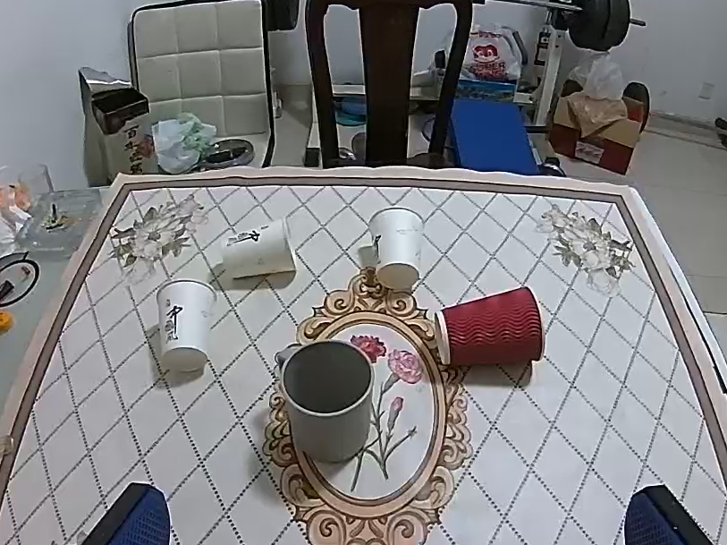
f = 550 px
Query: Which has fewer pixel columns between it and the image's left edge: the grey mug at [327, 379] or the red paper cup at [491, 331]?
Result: the grey mug
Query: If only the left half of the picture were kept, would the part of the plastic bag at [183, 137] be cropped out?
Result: no
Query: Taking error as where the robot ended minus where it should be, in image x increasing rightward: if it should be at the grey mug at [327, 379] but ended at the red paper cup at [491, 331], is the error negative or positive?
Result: positive
